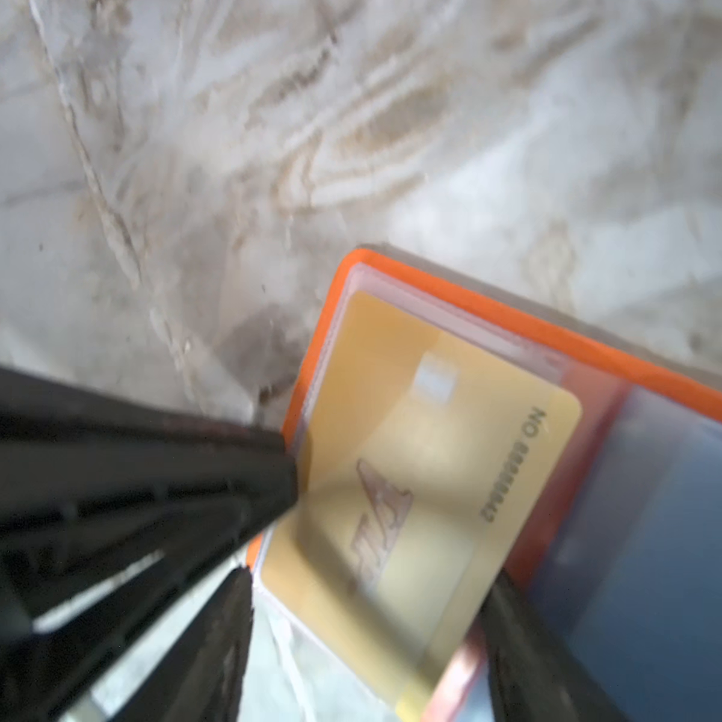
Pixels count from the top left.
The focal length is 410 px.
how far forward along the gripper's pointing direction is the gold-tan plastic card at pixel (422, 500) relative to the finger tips around 0.006 metres
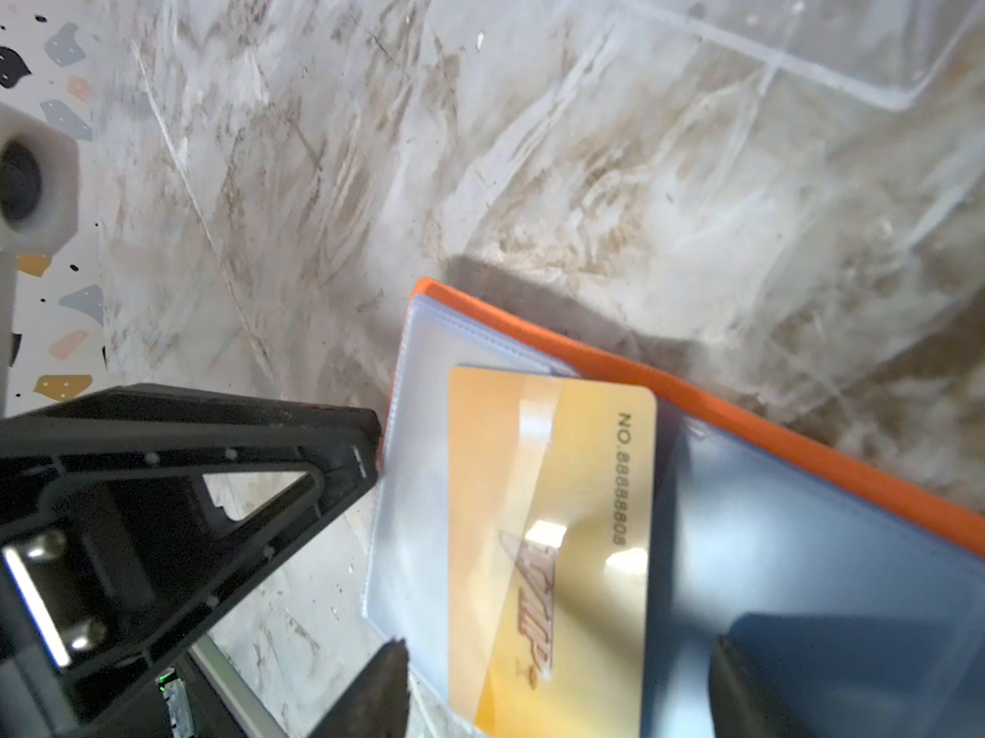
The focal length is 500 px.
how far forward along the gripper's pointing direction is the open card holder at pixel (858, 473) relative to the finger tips around 0.006 metres
